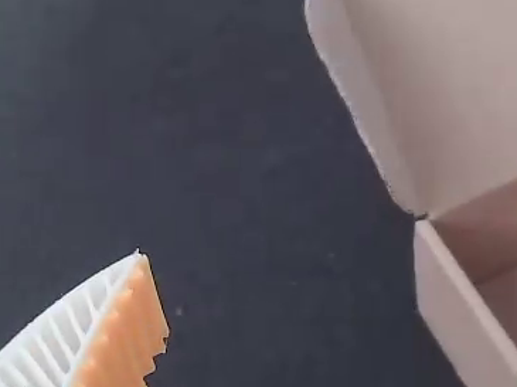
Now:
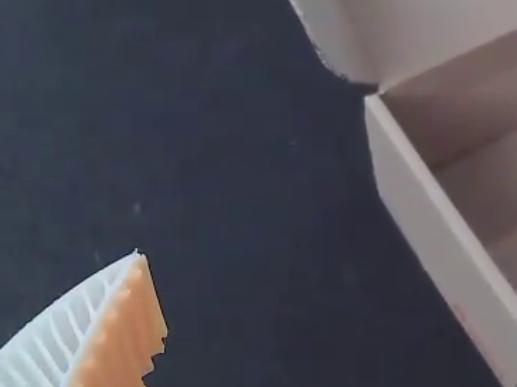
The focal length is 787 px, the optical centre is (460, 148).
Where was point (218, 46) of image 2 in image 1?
[260, 157]
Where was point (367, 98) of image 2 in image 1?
[418, 223]
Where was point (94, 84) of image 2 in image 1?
[135, 186]
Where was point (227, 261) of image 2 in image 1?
[272, 368]
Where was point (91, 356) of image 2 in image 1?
on the gripper
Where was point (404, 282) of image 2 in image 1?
out of view
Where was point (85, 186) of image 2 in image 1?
hidden
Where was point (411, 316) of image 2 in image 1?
out of view
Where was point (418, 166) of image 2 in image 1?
[469, 290]
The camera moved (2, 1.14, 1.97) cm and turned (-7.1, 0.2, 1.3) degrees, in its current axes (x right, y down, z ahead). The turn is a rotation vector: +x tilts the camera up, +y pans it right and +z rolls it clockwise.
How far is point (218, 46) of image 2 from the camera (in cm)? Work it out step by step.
Match in image 1: (260, 157)
Lens distortion: too large to triangulate
Depth ≈ 45.1 cm
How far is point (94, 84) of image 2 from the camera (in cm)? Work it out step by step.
Match in image 1: (135, 186)
Lens distortion: too large to triangulate
Depth ≈ 43.3 cm
